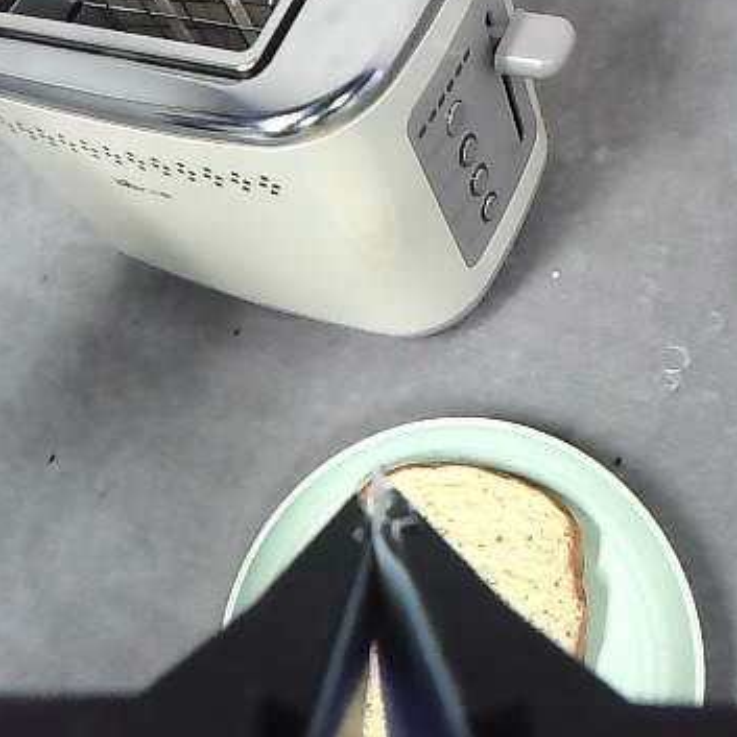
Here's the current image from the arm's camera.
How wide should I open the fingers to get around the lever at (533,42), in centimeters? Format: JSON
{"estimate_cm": 2.8}

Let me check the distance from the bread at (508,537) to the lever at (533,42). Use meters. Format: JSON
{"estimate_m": 0.205}

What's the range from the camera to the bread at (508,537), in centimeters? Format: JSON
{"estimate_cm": 39.9}

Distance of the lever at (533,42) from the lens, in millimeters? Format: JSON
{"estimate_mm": 379}

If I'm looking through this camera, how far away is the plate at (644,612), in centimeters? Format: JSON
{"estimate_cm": 38.5}

